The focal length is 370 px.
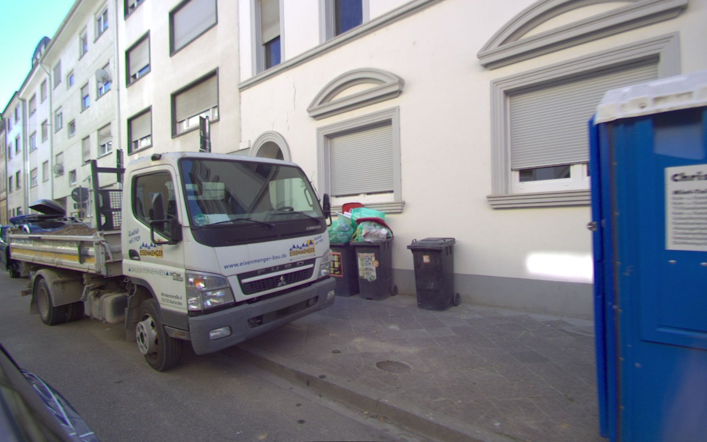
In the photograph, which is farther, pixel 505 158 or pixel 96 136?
pixel 96 136

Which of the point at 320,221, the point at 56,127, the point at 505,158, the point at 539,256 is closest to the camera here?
the point at 320,221

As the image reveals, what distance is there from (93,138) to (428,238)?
64.6 feet

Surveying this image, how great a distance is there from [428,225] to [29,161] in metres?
36.9

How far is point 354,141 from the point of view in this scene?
7548 millimetres

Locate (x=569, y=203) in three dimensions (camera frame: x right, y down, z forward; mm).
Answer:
(2950, -207, 4886)

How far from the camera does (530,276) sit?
515cm

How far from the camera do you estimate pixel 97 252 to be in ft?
14.1

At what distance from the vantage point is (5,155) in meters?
37.0

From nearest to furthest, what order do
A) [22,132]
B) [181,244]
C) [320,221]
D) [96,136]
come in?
1. [181,244]
2. [320,221]
3. [96,136]
4. [22,132]

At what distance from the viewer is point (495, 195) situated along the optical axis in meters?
5.41

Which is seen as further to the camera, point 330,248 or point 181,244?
point 330,248

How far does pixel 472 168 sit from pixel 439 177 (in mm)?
565

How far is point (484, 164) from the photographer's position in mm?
5609

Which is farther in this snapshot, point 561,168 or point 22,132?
point 22,132

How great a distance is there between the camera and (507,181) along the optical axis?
542 centimetres

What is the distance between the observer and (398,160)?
6613mm

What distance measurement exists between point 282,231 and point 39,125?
1298 inches

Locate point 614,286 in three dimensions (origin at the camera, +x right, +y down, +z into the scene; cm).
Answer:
(331, 80, 456)

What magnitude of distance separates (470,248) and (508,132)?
1.79 m

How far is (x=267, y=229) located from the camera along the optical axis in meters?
3.75

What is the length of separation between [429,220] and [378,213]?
949 mm

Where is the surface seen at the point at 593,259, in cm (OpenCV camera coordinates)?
(314, 50, 471)
